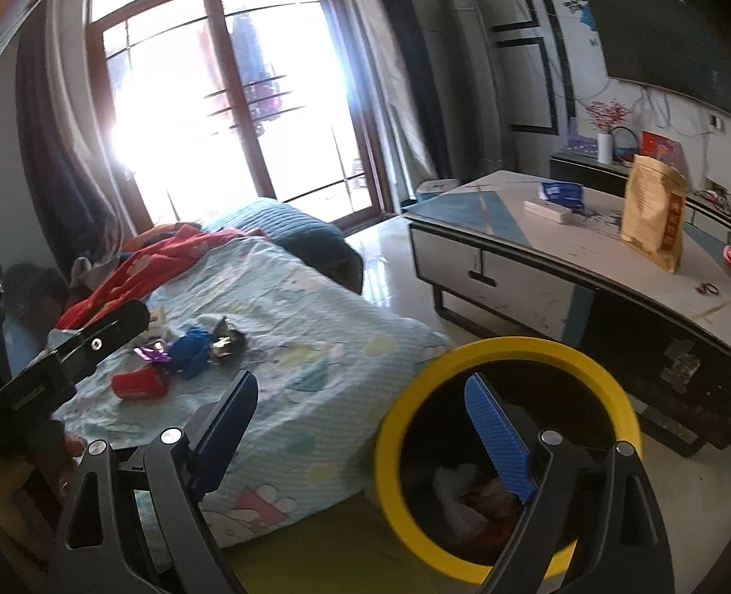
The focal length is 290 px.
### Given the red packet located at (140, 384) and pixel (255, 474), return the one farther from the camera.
red packet located at (140, 384)

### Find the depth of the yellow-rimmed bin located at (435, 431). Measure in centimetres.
34.0

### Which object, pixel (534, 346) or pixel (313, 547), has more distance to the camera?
pixel (534, 346)

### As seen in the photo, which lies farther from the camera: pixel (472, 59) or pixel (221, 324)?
pixel (472, 59)

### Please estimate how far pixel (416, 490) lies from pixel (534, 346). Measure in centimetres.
26.0

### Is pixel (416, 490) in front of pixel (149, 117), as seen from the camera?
Yes.

